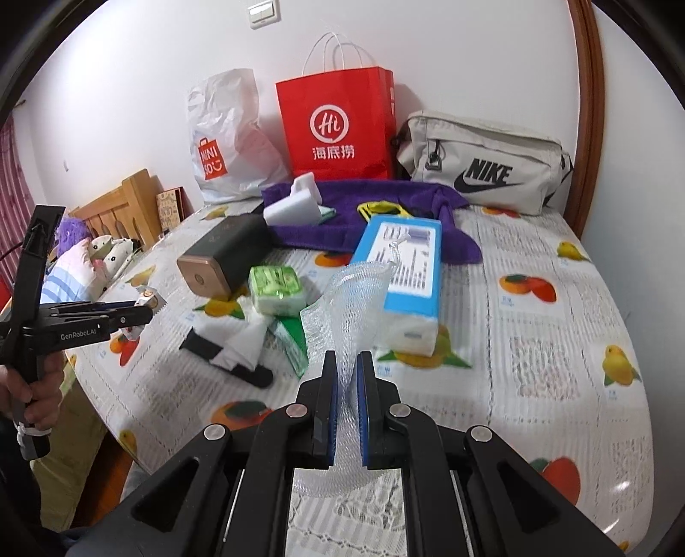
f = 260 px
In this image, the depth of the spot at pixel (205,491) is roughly 4.1 cm.
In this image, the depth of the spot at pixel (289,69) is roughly 48.3 cm.
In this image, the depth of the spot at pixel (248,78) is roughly 41.0 cm.
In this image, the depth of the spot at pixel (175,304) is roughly 32.2 cm.
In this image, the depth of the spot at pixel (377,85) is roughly 39.0 cm.
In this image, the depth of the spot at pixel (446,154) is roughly 43.3 cm.
